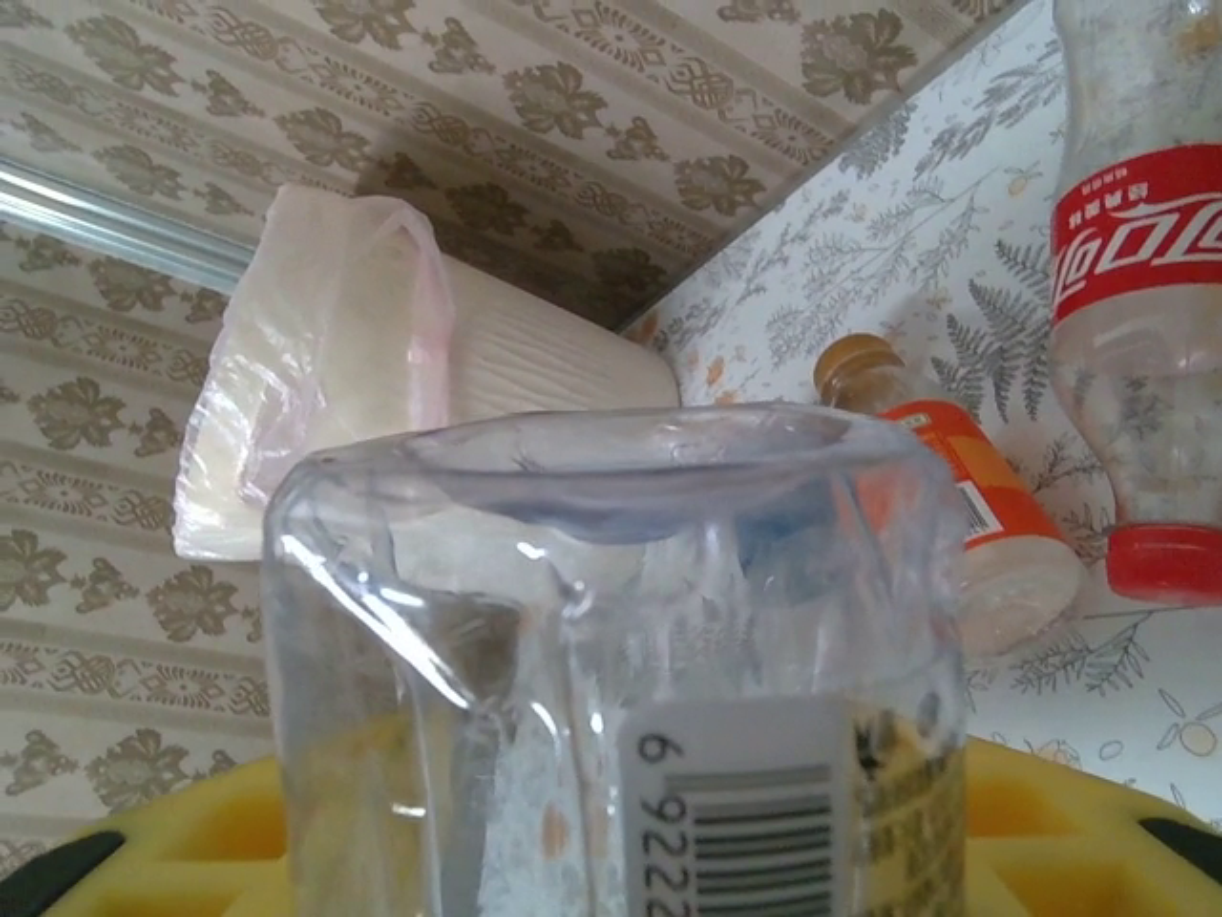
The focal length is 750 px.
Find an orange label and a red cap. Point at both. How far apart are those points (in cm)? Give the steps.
Orange label: at (1003, 511), depth ≈ 23.9 cm
Red cap: at (1159, 562), depth ≈ 19.9 cm
Offset in the image plane ≈ 2.5 cm
Depth offset = 23.9 - 19.9 = 4.0 cm
Straight-line distance = sqrt(offset in the image plane^2 + depth offset^2) = sqrt(2.5^2 + 4.0^2) = 4.7 cm
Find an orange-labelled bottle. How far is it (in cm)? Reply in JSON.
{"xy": [1024, 577], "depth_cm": 23.7}
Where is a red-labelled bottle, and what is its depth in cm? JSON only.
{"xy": [1138, 199], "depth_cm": 21.5}
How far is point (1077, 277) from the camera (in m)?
0.225
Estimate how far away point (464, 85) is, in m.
0.505
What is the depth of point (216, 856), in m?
0.065
